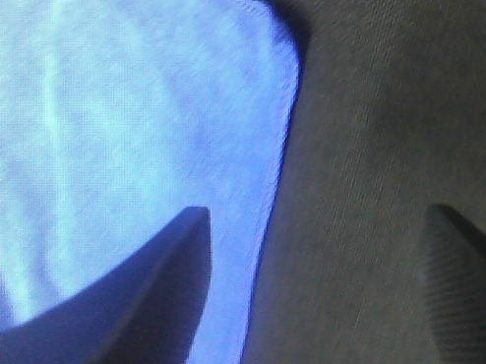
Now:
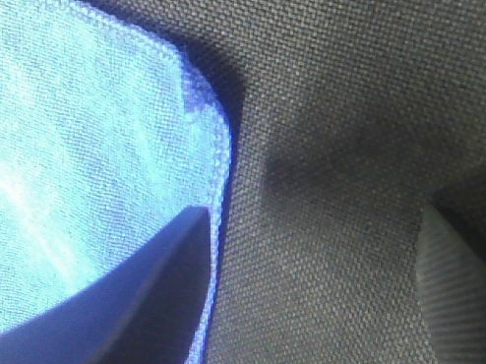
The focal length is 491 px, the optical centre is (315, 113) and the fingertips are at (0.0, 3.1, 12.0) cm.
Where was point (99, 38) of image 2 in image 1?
out of view
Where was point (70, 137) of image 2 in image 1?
[169, 75]
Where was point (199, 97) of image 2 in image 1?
[277, 39]
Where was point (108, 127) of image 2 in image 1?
[198, 68]
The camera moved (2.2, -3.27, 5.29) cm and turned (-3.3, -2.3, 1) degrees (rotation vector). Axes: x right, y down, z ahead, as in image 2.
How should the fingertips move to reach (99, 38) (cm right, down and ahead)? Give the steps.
Same point in image 1: out of view, so can't triangulate
Estimated depth ≈ 13.5 cm
Right of the camera = (x - centre x) × depth / focal length = (99 - 315) × 13.5 / 491 = -5.9 cm
Down from the camera = (y - centre y) × depth / focal length = (38 - 113) × 13.5 / 491 = -2.1 cm
Offset = (right, down, depth) - fingertips = (-5.9, -2.1, 13.5) - (0.0, 3.1, 12.0) = (-5.9, -5.2, 1.5) cm
Is that point where the fingertips would close? no
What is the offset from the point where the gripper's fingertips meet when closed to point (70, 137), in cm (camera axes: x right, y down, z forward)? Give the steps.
Same point in image 1: (169, 75)
Lens distortion: small
Without the rotation = (169, 75) rotated by (3.3, 2.3, -1) degrees = (189, 49)
Parallax in x = 189 - 70 = 119 px
Pixels from centre = 189 - 315 = -126 px
Depth = (focal length × move right - pixels from centre × move ahead) / parallax = (491 × 2.2 - (-126) × 5.29) / 119 = (1080.2 - (-666.54)) / 119 = 1746.74 / 119 = 14.7 cm
Right of the camera = (x - centre x) × depth / focal length = (70 - 315) × 14.7 / 491 = -7.3 cm
Down from the camera = (y - centre y) × depth / focal length = (137 - 113) × 14.7 / 491 = 0.7 cm
Offset = (right, down, depth) - fingertips = (-7.3, 0.7, 14.7) - (0.0, 3.1, 12.0) = (-7.3, -2.4, 2.7) cm
Is that point where the fingertips would close? no
